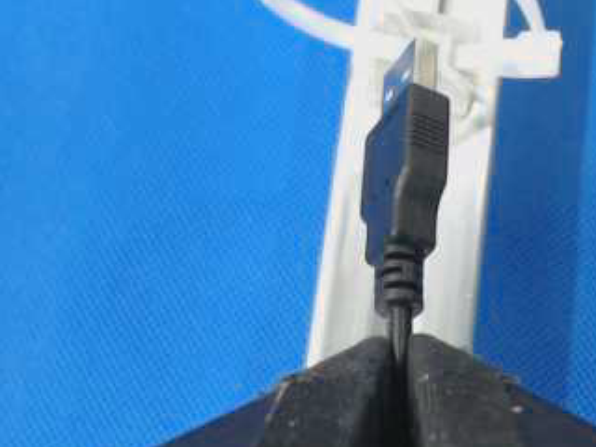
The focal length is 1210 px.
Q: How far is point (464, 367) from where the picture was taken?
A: approx. 127 millimetres
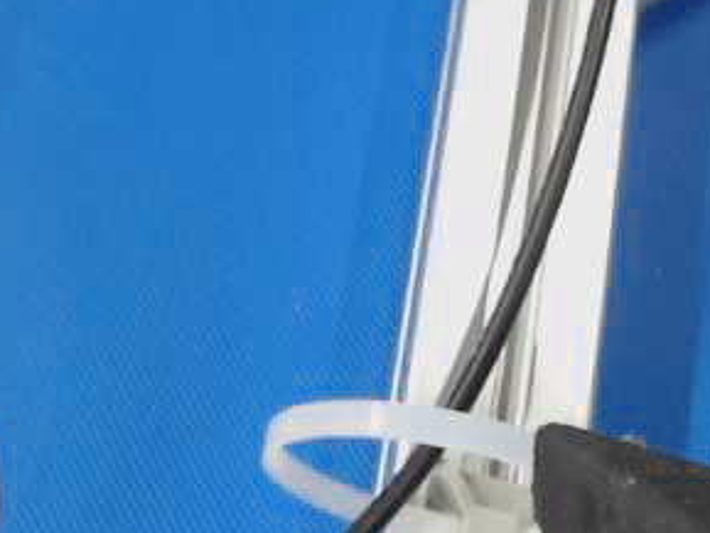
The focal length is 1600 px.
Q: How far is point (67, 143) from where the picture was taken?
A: approx. 283 millimetres
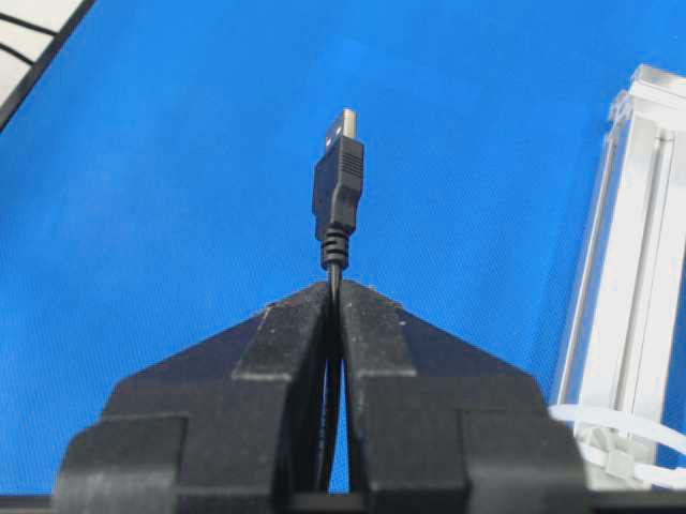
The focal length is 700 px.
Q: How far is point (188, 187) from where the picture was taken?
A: approx. 287 millimetres
